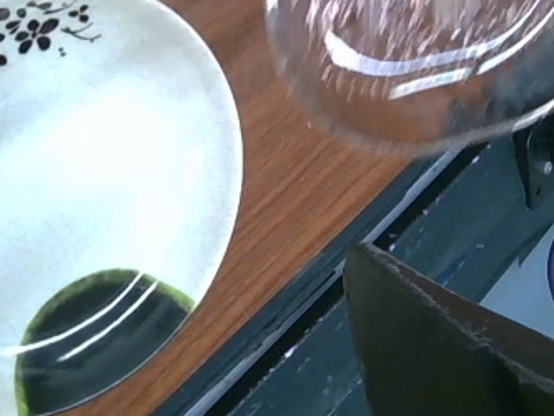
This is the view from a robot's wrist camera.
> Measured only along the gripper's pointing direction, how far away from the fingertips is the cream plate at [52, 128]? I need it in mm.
65 millimetres
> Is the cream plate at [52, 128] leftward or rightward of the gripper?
left
